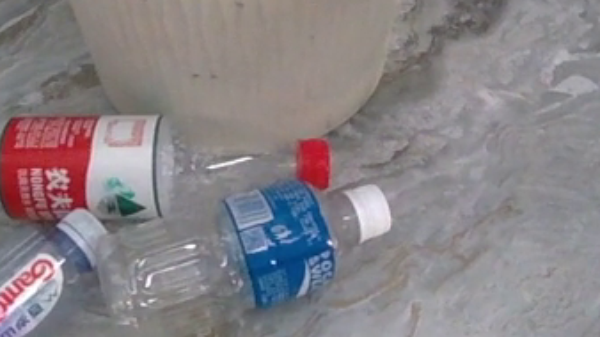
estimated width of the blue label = 4.7 centimetres
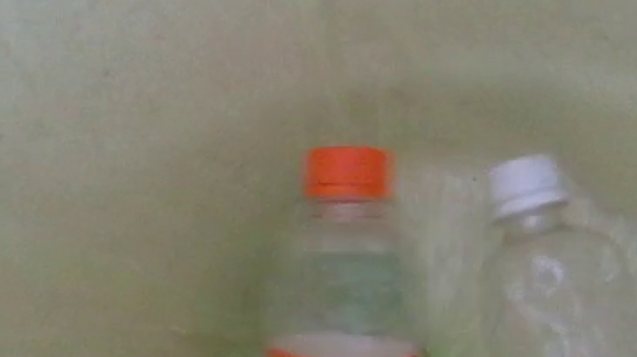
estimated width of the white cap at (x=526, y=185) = 3.2 centimetres
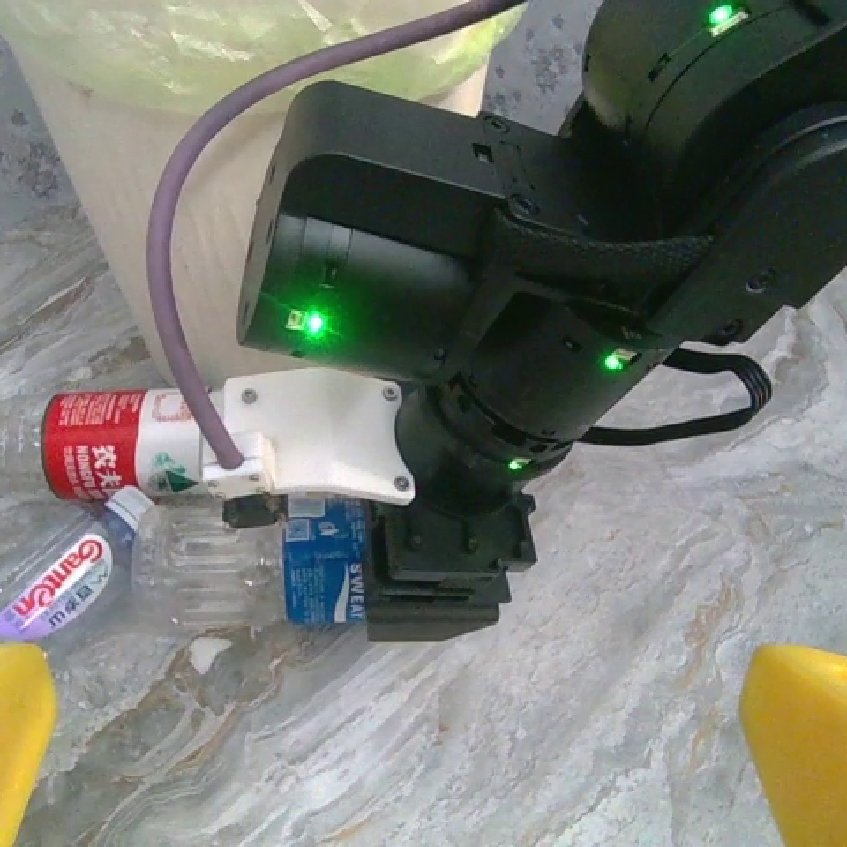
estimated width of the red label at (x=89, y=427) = 5.0 centimetres
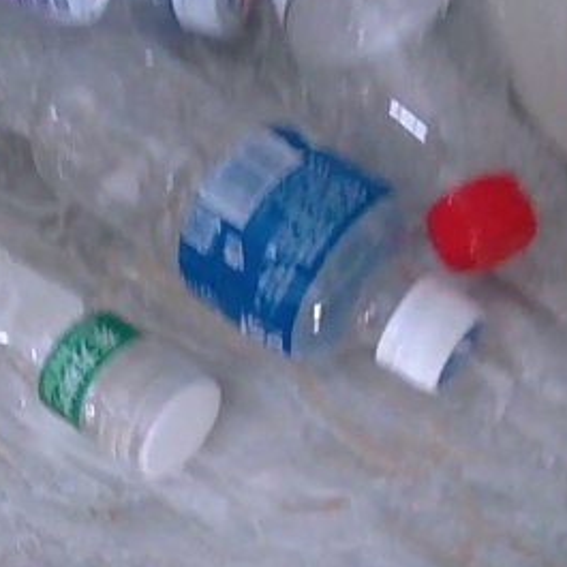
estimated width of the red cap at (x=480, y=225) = 3.1 centimetres
